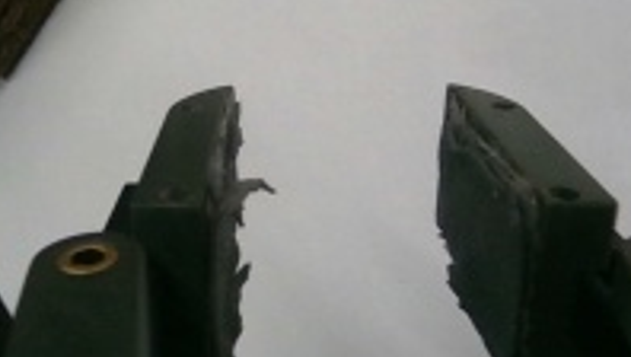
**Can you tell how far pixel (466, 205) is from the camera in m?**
About 0.095m.

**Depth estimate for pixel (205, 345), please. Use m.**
About 0.081m.

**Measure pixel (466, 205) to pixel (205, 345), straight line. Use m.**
About 0.039m.

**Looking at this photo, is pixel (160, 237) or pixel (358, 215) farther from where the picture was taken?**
Pixel (358, 215).

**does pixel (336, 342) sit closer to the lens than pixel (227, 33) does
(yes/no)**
Yes.

